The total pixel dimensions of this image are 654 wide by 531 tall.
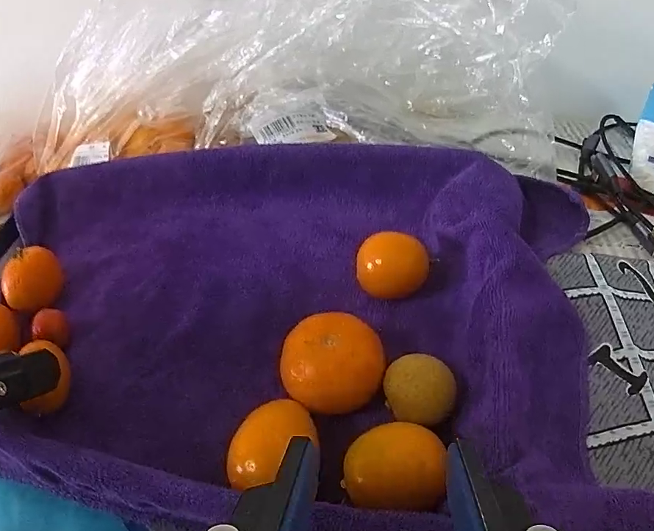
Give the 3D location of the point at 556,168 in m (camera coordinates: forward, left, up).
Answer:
(0.290, -0.160, 0.075)

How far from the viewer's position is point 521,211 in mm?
212

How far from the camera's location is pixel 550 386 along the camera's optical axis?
14.4 cm

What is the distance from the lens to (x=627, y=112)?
361mm

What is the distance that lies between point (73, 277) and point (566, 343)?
0.276 meters

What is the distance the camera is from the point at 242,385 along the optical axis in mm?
183

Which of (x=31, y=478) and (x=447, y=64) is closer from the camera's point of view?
(x=31, y=478)

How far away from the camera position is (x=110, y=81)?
13.77 inches

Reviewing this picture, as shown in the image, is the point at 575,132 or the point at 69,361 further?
the point at 575,132

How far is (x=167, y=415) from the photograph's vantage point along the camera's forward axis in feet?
0.578

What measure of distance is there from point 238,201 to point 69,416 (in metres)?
0.160

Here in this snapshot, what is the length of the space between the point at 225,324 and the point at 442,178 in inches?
5.50

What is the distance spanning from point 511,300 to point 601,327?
0.061m

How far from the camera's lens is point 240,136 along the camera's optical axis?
0.299 metres

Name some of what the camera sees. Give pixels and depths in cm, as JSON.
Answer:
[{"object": "tangerine", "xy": [394, 473], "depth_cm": 12.4}]

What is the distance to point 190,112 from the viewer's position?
35.2cm

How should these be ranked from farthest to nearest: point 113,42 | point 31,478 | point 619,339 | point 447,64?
1. point 113,42
2. point 447,64
3. point 619,339
4. point 31,478

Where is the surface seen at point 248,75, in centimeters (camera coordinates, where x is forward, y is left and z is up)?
(33.0, 6.3, 15.0)
